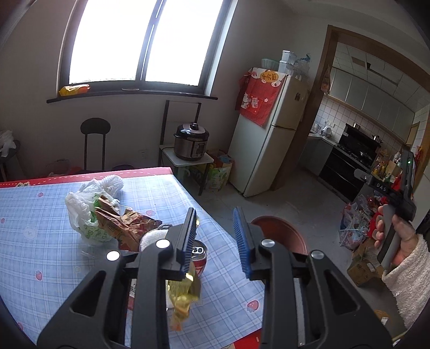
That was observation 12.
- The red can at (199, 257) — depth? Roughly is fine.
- 1 foot
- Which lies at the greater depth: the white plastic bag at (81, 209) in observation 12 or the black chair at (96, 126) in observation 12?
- the black chair
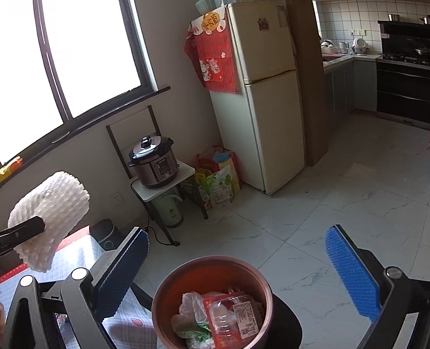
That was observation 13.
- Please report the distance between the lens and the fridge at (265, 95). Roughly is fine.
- 4 feet
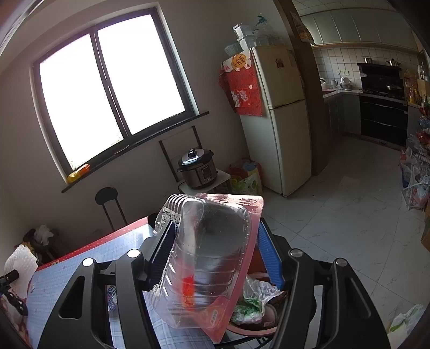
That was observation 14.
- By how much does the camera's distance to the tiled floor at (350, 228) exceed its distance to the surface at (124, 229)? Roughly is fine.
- 1 foot
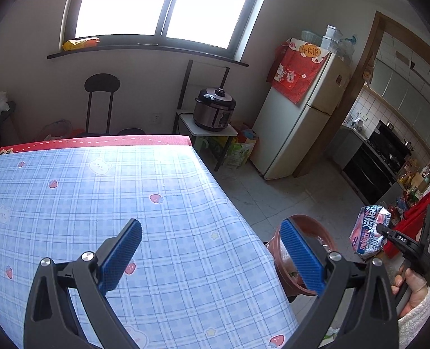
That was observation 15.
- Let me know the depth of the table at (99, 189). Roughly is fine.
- 1 foot
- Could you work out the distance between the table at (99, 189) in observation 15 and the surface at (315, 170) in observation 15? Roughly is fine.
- 9 feet
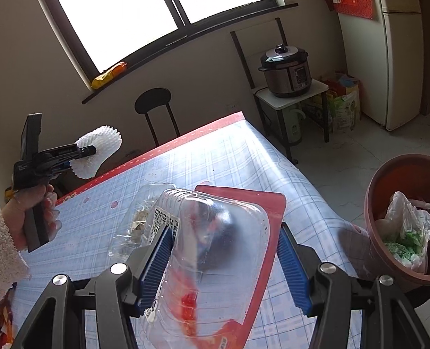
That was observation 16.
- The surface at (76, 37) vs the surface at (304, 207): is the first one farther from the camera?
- yes
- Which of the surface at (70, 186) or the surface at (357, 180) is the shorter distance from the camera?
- the surface at (357, 180)
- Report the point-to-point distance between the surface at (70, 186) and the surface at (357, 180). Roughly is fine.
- 6 feet
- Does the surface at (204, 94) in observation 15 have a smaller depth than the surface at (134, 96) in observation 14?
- yes
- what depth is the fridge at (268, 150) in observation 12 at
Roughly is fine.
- 5 feet
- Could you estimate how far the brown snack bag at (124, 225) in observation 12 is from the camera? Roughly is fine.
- 1 foot
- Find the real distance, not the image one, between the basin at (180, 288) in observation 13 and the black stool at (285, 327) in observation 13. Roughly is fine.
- 1 foot
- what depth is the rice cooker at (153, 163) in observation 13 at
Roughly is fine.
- 4 feet
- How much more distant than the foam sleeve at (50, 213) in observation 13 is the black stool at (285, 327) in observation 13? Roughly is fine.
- 1 foot
